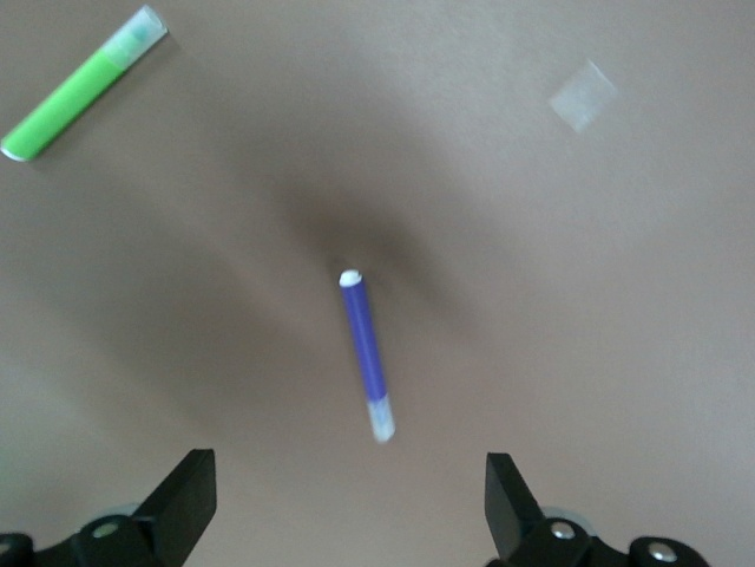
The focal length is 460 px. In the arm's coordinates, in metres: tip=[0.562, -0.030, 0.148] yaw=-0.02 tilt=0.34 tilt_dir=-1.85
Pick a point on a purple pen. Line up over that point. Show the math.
Purple pen: at (366, 352)
Where the gripper would land: (383, 297)
Error right in the picture ≈ -0.011 m
Error up in the picture ≈ -0.036 m
Picture right, in the arm's axes = (cos(yaw), sin(yaw)) = (cos(-0.02), sin(-0.02)) = (1.000, -0.020)
Picture up, in the arm's axes = (-sin(yaw), cos(yaw)) = (0.020, 1.000)
Move = error right · picture right + error up · picture up = -0.011 · (1.000, -0.020) + (-0.036) · (0.020, 1.000) = (-0.012, -0.036) m
Goal = tip + move = (0.562, -0.030) + (-0.012, -0.036) = (0.550, -0.066) m
Length of the move = √((-0.012)² + (-0.036)²) = 0.038 m
Lined up before moving (within 0.02 m)? 0.038 ≥ 0.02, so no
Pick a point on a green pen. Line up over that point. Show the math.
Green pen: at (83, 84)
Where the gripper would land: (383, 297)
Error right in the picture ≈ -0.161 m
Error up in the picture ≈ 0.128 m
Picture right, in the arm's axes = (cos(yaw), sin(yaw)) = (cos(-0.02), sin(-0.02)) = (1.000, -0.020)
Picture up, in the arm's axes = (-sin(yaw), cos(yaw)) = (0.020, 1.000)
Move = error right · picture right + error up · picture up = -0.161 · (1.000, -0.020) + 0.128 · (0.020, 1.000) = (-0.158, 0.131) m
Goal = tip + move = (0.562, -0.030) + (-0.158, 0.131) = (0.404, 0.101) m
Length of the move = √((-0.158)² + 0.131²) = 0.205 m
Lined up before moving (within 0.02 m)? 0.205 ≥ 0.02, so no
